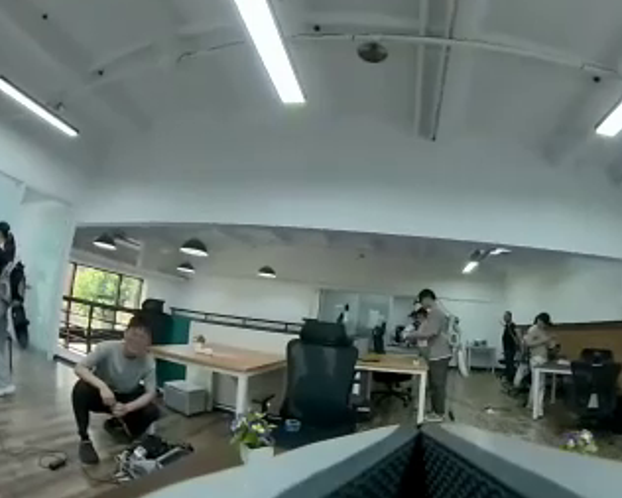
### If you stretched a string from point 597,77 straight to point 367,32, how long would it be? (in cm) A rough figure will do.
around 208 cm

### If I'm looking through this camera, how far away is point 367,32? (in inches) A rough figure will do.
around 93 in

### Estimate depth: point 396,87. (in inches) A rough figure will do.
around 112 in

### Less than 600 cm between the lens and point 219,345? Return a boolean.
true

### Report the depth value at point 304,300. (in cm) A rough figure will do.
around 537 cm

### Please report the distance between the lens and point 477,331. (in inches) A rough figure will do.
around 171 in

